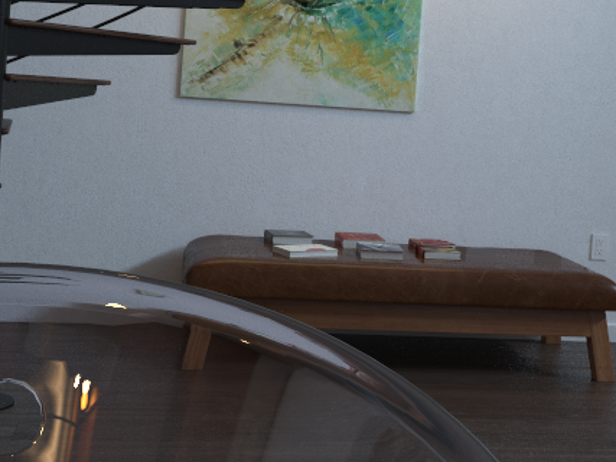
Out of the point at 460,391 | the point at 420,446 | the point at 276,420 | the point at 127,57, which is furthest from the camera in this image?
the point at 127,57

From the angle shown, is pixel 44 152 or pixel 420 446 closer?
pixel 420 446

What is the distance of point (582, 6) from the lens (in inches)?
239

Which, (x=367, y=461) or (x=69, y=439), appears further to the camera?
(x=69, y=439)

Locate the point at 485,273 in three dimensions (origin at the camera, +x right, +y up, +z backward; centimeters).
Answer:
(73, -18, -526)

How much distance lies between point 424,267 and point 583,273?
68 cm

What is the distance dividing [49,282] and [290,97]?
5292mm

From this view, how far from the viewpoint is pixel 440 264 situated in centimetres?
531

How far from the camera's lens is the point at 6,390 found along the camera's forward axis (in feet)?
15.5

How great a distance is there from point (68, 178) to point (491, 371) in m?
2.09

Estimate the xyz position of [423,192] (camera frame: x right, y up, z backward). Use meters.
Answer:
(0.55, 0.18, -6.09)

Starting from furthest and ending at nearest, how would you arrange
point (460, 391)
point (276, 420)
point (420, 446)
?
point (460, 391), point (276, 420), point (420, 446)

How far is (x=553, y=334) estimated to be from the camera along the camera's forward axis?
17.5 feet

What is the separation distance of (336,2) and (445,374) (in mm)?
1822

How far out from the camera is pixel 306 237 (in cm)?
569

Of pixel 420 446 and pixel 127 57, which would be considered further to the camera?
pixel 127 57

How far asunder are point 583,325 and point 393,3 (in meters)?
1.77

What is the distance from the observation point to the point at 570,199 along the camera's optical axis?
616cm

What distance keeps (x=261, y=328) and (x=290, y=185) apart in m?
5.34

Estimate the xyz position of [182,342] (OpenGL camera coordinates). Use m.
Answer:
(-0.07, -0.06, -0.71)

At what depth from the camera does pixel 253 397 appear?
69cm

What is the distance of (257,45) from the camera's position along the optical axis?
5.93m

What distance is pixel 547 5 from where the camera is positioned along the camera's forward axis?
6.05 meters
